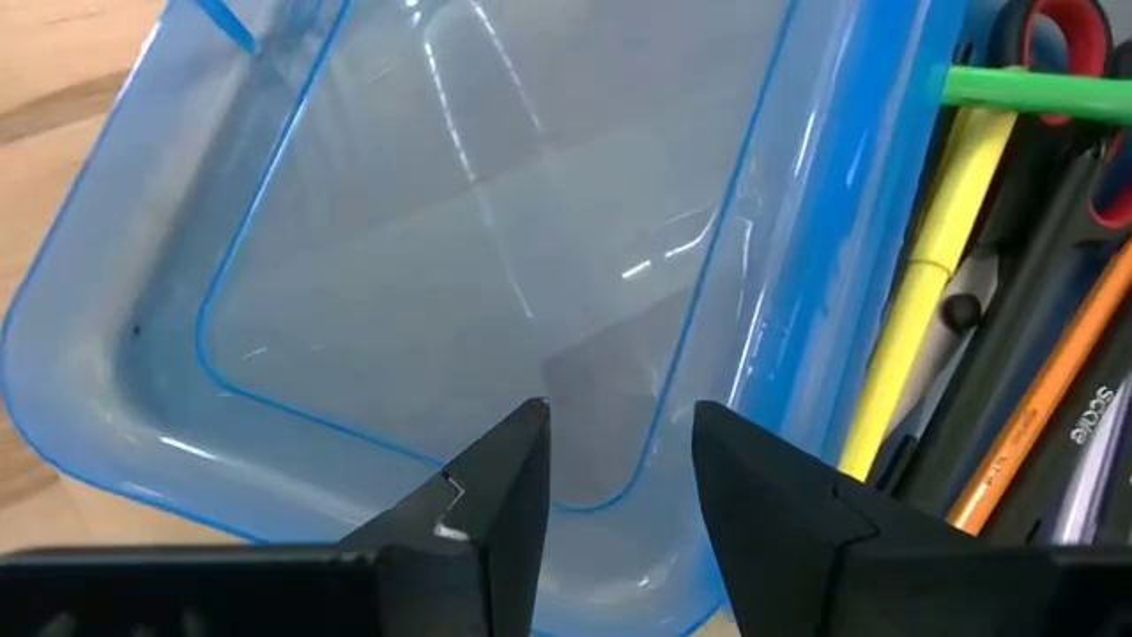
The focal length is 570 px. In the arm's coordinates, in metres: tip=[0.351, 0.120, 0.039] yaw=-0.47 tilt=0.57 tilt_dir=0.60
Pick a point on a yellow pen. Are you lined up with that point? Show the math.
Yellow pen: at (918, 303)
Going straight down, the gripper lands at: (568, 418)
Error right in the picture ~ 0.095 m
Error up in the picture ~ 0.031 m
Picture right, in the arm's axes = (cos(yaw), sin(yaw)) = (cos(-0.47), sin(-0.47)) = (0.892, -0.453)
Picture up, in the arm's axes = (-sin(yaw), cos(yaw)) = (0.453, 0.892)
Move = error right * picture right + error up * picture up = 0.095 * (0.892, -0.453) + 0.031 * (0.453, 0.892) = (0.099, -0.015) m
Target = tip + move = (0.351, 0.120) + (0.099, -0.015) = (0.450, 0.105) m
Distance to move = sqrt(0.099**2 + (-0.015)**2) = 0.100 m
Lined up (within 0.02 m)? 0.100 >= 0.02, so no
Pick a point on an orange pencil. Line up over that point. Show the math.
Orange pencil: at (1044, 399)
Going straight down, the gripper lands at: (568, 418)
Error right in the picture ~ 0.140 m
Error up in the picture ~ 0.005 m
Picture right, in the arm's axes = (cos(yaw), sin(yaw)) = (cos(-0.47), sin(-0.47)) = (0.892, -0.453)
Picture up, in the arm's axes = (-sin(yaw), cos(yaw)) = (0.453, 0.892)
Move = error right * picture right + error up * picture up = 0.140 * (0.892, -0.453) + 0.005 * (0.453, 0.892) = (0.127, -0.059) m
Target = tip + move = (0.351, 0.120) + (0.127, -0.059) = (0.478, 0.061) m
Distance to move = sqrt(0.127**2 + (-0.059)**2) = 0.140 m
Lined up already (within 0.02 m)? 0.140 >= 0.02, so no
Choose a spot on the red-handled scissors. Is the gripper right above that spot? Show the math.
Red-handled scissors: at (1069, 29)
Going straight down, the gripper lands at: (568, 418)
Error right in the picture ~ 0.156 m
Error up in the picture ~ 0.121 m
Picture right, in the arm's axes = (cos(yaw), sin(yaw)) = (cos(-0.47), sin(-0.47)) = (0.892, -0.453)
Picture up, in the arm's axes = (-sin(yaw), cos(yaw)) = (0.453, 0.892)
Move = error right * picture right + error up * picture up = 0.156 * (0.892, -0.453) + 0.121 * (0.453, 0.892) = (0.194, 0.037) m
Target = tip + move = (0.351, 0.120) + (0.194, 0.037) = (0.545, 0.157) m
Distance to move = sqrt(0.194**2 + 0.037**2) = 0.197 m
Lined up (within 0.02 m)? 0.197 >= 0.02, so no
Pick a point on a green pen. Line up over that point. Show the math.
Green pen: at (1028, 89)
Going straight down, the gripper lands at: (568, 418)
Error right in the picture ~ 0.122 m
Error up in the picture ~ 0.090 m
Picture right, in the arm's axes = (cos(yaw), sin(yaw)) = (cos(-0.47), sin(-0.47)) = (0.892, -0.453)
Picture up, in the arm's axes = (-sin(yaw), cos(yaw)) = (0.453, 0.892)
Move = error right * picture right + error up * picture up = 0.122 * (0.892, -0.453) + 0.090 * (0.453, 0.892) = (0.150, 0.025) m
Target = tip + move = (0.351, 0.120) + (0.150, 0.025) = (0.501, 0.145) m
Distance to move = sqrt(0.150**2 + 0.025**2) = 0.152 m
Lined up already (within 0.02 m)? 0.152 >= 0.02, so no
